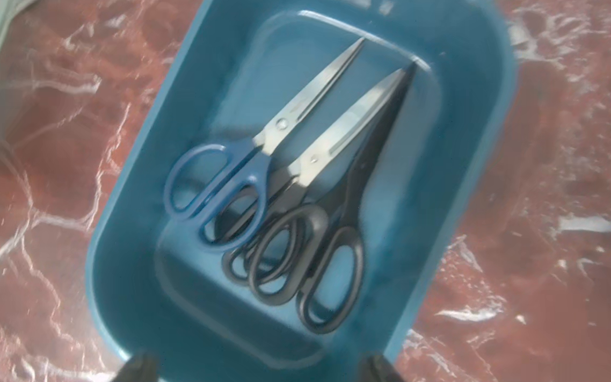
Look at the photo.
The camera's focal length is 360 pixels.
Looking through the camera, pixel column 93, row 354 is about 25.3cm away.
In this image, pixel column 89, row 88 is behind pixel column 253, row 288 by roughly 4.6cm.
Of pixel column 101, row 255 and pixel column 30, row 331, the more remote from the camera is pixel column 30, row 331.
